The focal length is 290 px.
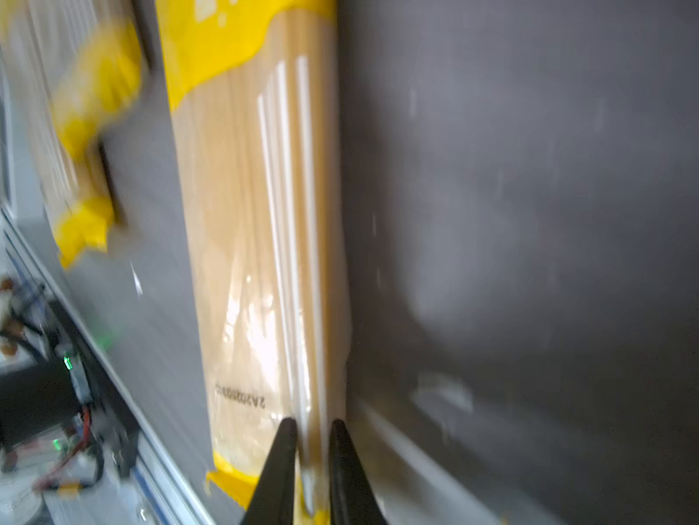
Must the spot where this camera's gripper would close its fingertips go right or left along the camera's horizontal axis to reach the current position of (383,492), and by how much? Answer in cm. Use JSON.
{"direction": "right", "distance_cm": 2.4}

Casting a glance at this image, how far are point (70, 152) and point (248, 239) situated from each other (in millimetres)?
181

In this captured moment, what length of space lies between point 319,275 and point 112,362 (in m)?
0.274

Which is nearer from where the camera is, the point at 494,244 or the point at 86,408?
the point at 494,244

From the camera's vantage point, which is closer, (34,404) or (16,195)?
(34,404)

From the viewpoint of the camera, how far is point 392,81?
8.7 cm

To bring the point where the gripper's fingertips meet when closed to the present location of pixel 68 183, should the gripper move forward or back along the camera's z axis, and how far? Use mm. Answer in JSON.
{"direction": "forward", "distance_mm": 80}

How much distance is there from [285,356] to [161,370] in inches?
6.36

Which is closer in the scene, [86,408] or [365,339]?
[365,339]

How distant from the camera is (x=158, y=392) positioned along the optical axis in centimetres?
19.9

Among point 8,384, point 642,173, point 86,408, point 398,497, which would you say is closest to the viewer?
point 642,173

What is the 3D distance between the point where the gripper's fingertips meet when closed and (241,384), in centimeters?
2.9

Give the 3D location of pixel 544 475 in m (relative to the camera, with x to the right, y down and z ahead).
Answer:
(0.052, 0.054, 0.085)

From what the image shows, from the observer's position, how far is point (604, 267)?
0.072m

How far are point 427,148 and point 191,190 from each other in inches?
3.17

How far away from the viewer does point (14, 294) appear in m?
0.352

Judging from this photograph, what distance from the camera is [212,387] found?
0.109 m

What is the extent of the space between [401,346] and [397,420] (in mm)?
26

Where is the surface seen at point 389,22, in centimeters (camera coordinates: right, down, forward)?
(1.1, -6.3, 8.5)

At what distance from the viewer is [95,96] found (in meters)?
0.144

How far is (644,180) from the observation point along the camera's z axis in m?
0.067

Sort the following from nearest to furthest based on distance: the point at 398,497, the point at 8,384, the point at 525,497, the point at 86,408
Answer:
1. the point at 525,497
2. the point at 398,497
3. the point at 8,384
4. the point at 86,408

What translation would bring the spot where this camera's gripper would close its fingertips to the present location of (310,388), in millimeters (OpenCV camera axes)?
(0, -19, -13)

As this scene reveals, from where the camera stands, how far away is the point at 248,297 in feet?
0.299

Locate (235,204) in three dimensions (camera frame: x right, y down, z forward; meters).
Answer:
(-0.036, -0.017, 0.088)

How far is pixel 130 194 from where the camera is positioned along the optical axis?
177mm

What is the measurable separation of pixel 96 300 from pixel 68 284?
0.075 metres
